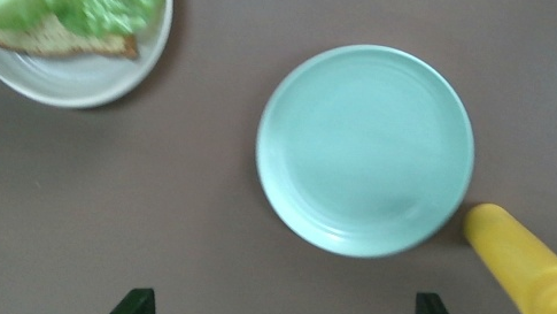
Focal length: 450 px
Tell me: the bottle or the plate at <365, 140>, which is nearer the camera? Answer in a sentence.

In the depth comparison of the bottle and the plate at <365, 140>, the closer one is the bottle.

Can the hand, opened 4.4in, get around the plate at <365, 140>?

No

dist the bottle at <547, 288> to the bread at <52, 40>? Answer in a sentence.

A straight line from the bottle at <547, 288> to the bread at <52, 40> would be 18.0in long.

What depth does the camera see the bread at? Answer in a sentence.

Looking through the camera, the bread is about 16.0in away.

